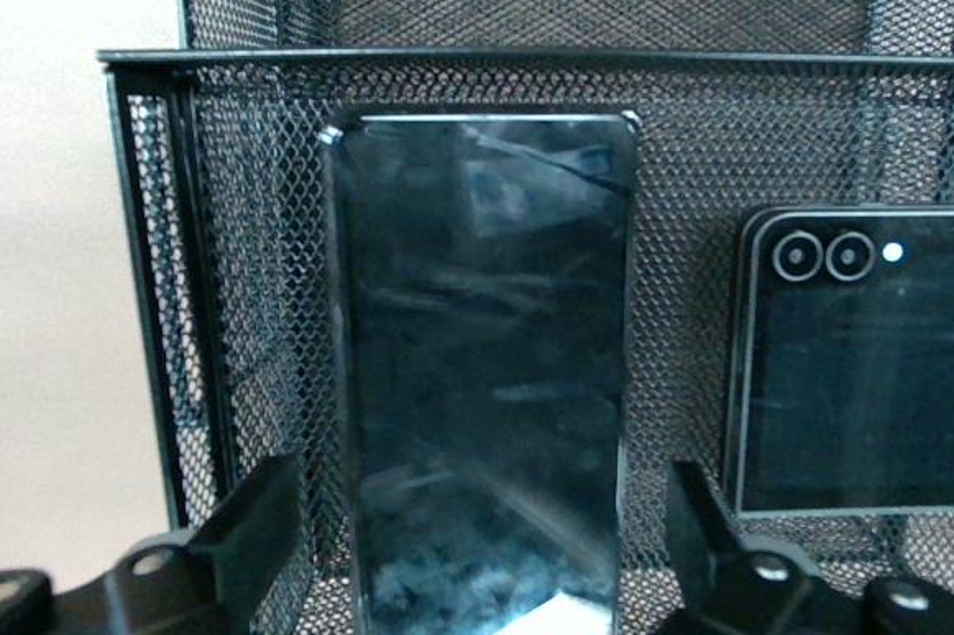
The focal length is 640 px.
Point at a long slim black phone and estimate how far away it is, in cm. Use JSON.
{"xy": [480, 374], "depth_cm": 14.1}
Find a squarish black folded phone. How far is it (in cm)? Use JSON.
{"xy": [879, 360], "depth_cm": 16.0}
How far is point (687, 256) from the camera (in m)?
0.23
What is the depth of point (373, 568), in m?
0.15
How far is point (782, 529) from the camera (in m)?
0.27
